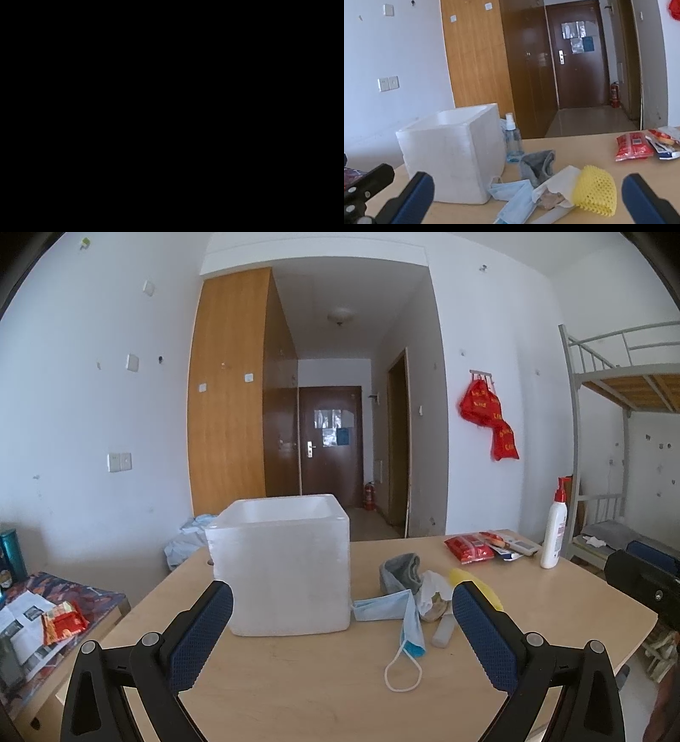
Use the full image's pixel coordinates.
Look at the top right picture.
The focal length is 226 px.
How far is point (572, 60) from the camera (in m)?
4.091
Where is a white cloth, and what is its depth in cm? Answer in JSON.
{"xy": [556, 186], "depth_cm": 34.9}
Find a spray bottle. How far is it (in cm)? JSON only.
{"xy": [512, 137], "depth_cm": 56.1}
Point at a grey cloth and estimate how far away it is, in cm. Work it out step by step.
Position in the image: (538, 162)
Opposite edges: (518, 169), (552, 169)
Size in pixels = 552 − 518 = 34 px
Actual size ≈ 6.6 cm
Distance = focal length × actual size / size in pixels = 226 × 6.6 / 34 = 43.9 cm
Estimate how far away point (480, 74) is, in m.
1.922
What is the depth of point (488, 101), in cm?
196.5
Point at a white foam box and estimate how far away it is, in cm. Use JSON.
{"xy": [453, 153], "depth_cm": 37.4}
